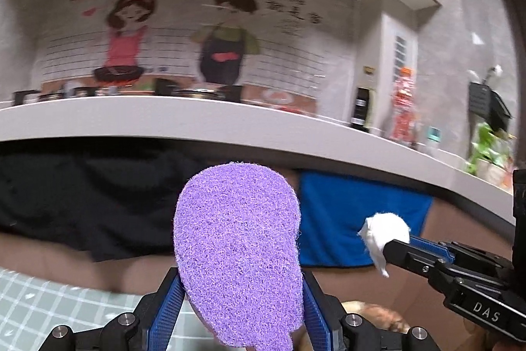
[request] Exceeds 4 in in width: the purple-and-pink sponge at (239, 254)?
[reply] Nope
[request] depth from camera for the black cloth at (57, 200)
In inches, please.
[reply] Approx. 11.1 in
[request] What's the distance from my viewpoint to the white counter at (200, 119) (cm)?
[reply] Approx. 27.4 cm
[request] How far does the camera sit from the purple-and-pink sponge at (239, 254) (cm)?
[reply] Approx. 10.8 cm
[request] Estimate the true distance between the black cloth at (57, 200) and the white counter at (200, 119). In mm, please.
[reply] Approx. 248 mm
